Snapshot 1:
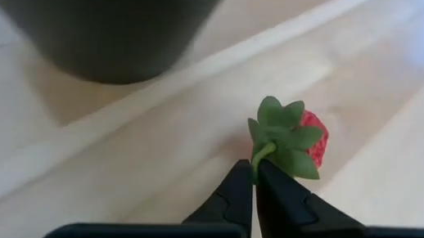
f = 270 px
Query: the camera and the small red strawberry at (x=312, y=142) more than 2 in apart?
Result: Yes
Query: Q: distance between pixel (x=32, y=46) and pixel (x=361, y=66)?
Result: They're about 8.4 in apart.
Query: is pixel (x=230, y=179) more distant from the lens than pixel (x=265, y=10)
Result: No
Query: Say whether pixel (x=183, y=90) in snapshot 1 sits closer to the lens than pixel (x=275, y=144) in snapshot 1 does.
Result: No
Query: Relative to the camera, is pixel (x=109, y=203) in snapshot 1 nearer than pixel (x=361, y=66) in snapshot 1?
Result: Yes
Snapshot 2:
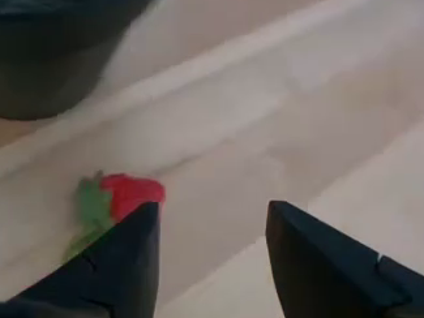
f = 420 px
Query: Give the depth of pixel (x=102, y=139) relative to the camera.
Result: I'd estimate 8.1 in.
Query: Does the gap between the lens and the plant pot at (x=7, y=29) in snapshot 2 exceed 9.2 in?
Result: No
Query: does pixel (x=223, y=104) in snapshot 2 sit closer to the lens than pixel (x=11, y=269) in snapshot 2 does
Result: No
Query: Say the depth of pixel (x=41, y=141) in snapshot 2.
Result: The depth is 7.6 in.
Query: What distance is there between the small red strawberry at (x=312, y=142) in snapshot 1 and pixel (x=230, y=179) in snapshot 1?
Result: The distance is about 2.1 in.
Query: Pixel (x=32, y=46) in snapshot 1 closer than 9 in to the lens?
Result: Yes
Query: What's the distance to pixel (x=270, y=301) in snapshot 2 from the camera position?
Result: It's roughly 8.2 in from the lens.
